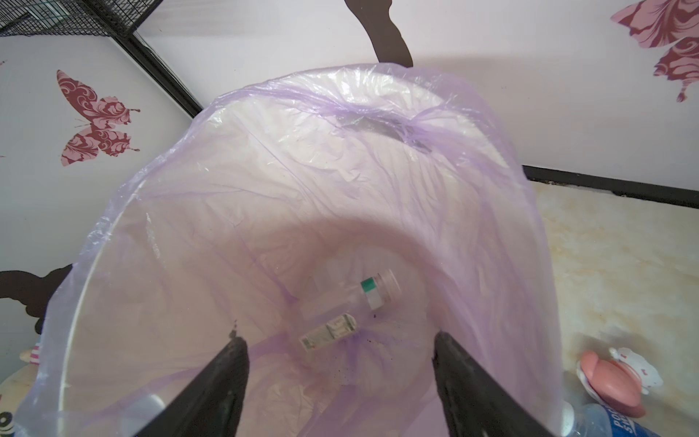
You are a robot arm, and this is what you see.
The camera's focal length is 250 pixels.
| the small pink toy seen at (615, 381) forward separation from the jaw tips along the tool axis (centimetres) | 10 |
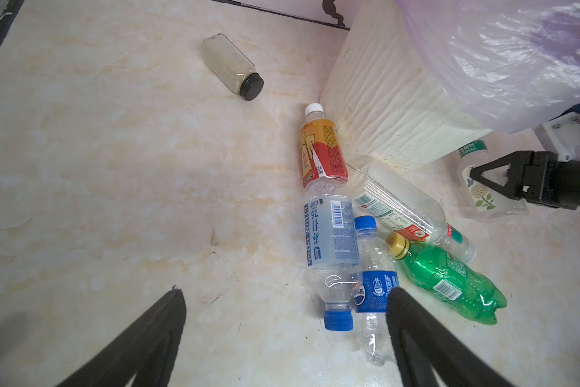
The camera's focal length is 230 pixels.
| the green bottle seen at (439, 273) forward separation from the jaw tips along the tool axis (centimetres) | 14 |
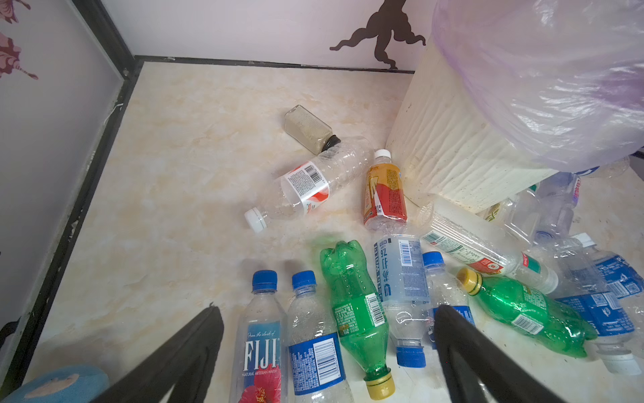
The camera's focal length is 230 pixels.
| the red-and-white label seen at (307, 181) forward separation from the jaw tips along the tool axis (centimetres) | 23 |
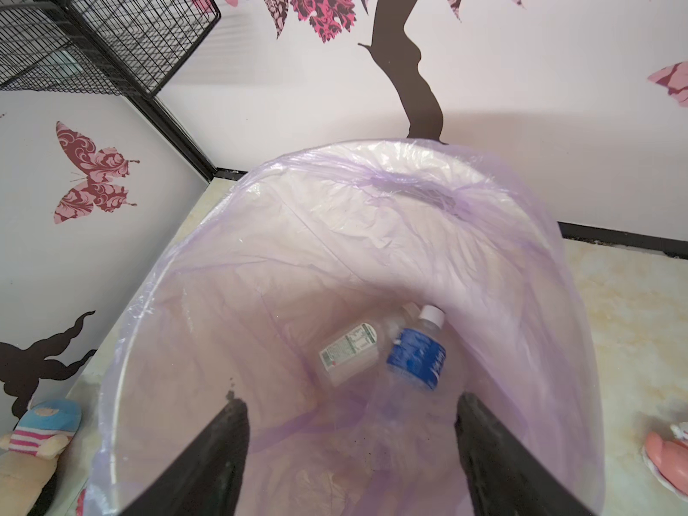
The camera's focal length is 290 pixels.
| the pink toy seen at (682, 461) forward separation from the jaw tips along the tool axis (centimetres) | 10 |
